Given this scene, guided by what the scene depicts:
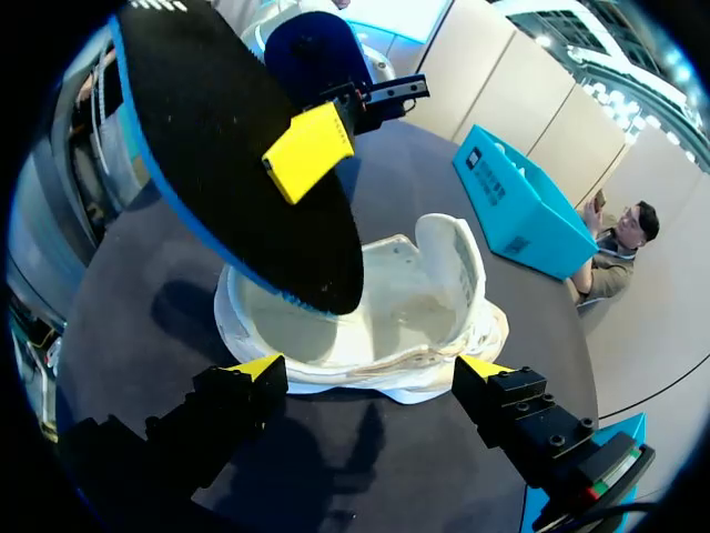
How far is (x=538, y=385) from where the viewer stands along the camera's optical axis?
2.37 inches

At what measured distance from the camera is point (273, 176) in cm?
6.8

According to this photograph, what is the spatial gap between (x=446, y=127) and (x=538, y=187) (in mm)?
1550

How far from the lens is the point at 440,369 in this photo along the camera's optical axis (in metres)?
0.17

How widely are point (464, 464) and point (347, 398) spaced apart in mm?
157

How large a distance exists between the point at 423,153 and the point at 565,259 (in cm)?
45.0

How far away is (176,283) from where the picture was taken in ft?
0.62

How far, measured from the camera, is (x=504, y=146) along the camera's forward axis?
0.53 m

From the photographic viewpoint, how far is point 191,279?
0.20 m

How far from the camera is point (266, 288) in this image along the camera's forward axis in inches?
2.57

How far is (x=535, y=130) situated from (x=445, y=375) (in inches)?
101.53

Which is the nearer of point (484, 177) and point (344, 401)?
point (344, 401)

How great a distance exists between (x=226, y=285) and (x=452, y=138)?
2312mm

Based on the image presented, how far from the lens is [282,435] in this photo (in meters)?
0.15

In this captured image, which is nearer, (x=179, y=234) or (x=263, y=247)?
(x=263, y=247)

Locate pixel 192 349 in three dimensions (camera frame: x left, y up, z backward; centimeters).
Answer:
(16.8, -7.2, -16.5)

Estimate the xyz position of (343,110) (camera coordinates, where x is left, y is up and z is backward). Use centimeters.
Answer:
(1.3, 7.5, -8.8)

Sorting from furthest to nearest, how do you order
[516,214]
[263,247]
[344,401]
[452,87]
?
[452,87] > [516,214] > [344,401] > [263,247]

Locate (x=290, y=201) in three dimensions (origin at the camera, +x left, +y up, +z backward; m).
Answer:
(0.028, 0.025, -0.076)

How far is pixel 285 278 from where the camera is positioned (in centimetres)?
7.1

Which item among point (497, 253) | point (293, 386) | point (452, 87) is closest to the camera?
point (293, 386)

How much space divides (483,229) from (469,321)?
0.40 metres

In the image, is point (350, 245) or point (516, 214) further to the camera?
point (516, 214)
